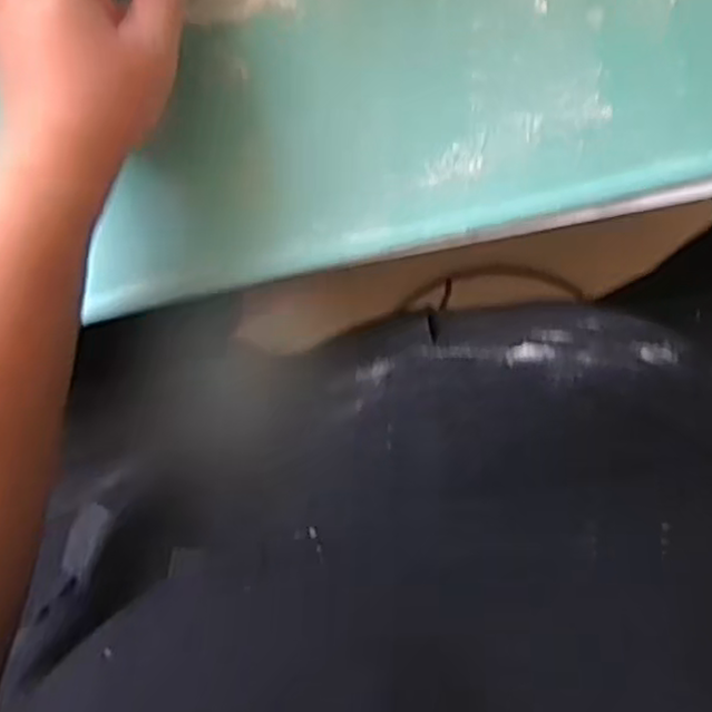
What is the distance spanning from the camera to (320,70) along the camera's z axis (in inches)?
14.21

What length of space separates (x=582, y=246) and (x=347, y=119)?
0.581 m

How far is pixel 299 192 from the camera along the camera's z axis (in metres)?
0.374

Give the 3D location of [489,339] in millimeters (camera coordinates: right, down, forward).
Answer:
(64, -11, 362)

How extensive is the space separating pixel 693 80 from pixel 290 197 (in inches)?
7.87

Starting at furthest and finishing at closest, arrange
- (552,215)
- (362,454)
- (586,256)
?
(586,256)
(552,215)
(362,454)

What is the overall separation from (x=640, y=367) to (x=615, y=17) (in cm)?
16.2

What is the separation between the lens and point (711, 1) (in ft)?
1.045

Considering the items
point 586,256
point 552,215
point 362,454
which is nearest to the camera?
point 362,454

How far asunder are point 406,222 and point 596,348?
10.6cm

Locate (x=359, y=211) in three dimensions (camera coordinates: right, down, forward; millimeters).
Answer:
(4, -72, 371)

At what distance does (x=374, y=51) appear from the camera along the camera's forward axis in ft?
1.163

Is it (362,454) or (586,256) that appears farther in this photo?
(586,256)

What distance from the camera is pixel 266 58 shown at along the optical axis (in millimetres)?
363

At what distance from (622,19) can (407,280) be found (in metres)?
0.591

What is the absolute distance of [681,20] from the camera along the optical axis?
0.324m

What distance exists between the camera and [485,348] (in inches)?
13.94

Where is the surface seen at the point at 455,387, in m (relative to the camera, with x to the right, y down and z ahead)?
(0.044, 0.010, 0.335)

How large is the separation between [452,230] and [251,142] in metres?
0.105

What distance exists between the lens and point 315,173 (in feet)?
1.218

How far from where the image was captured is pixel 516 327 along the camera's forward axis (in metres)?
0.368
